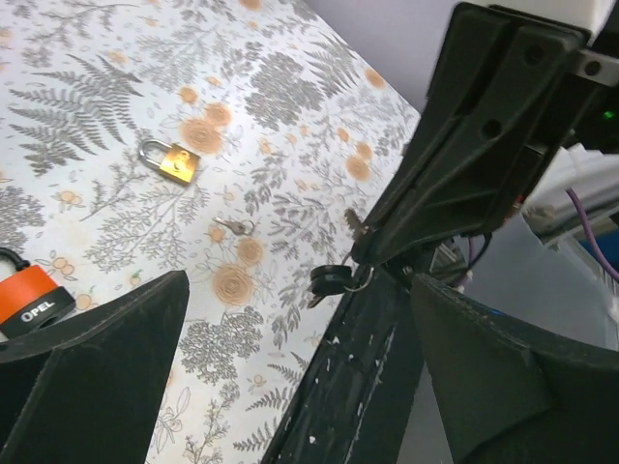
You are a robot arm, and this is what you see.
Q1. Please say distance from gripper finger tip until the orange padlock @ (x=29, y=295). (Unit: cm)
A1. It's 22.3 cm.

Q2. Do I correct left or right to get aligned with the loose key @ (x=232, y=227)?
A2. That's left.

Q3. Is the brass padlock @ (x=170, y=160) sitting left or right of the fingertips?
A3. Left, I think.

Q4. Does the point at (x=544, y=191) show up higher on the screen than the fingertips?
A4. Yes.

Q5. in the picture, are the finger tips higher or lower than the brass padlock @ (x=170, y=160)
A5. In the picture, the finger tips appear lower than the brass padlock @ (x=170, y=160).

